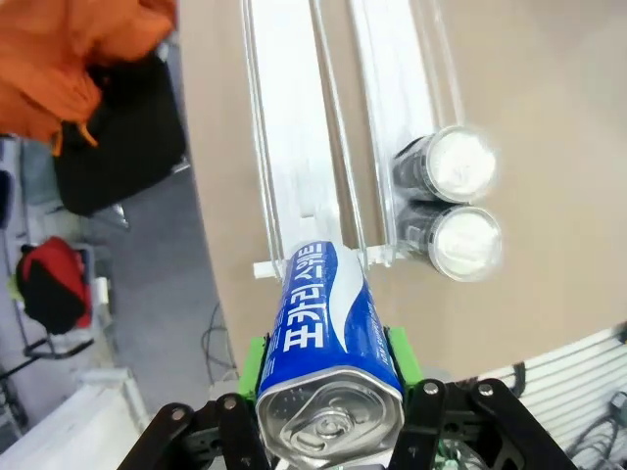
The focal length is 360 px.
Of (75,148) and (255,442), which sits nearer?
(255,442)

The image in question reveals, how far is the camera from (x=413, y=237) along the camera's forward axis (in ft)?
0.951

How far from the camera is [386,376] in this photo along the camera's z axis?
0.328 feet

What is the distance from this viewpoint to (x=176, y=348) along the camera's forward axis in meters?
1.369

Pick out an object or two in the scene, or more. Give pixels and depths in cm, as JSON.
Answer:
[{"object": "blue-and-white Pocari Sweat can", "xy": [328, 334], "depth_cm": 11.3}]

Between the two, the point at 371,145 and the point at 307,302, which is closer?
the point at 307,302

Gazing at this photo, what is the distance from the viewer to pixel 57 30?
2.067 ft

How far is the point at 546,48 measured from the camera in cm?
34.8

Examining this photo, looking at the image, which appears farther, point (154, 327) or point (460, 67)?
point (154, 327)

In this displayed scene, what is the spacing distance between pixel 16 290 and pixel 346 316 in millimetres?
1607

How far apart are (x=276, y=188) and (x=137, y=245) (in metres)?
1.174

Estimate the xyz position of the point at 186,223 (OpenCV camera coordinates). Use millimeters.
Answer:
(-493, -66, 1317)

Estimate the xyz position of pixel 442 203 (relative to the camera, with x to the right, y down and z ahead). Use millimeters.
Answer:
(101, -30, 268)

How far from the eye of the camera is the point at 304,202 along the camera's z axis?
379mm

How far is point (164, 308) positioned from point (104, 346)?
0.398 m

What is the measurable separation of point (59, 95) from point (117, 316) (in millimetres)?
979

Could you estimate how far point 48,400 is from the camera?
4.716 feet

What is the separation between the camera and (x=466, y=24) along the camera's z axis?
1.147 feet
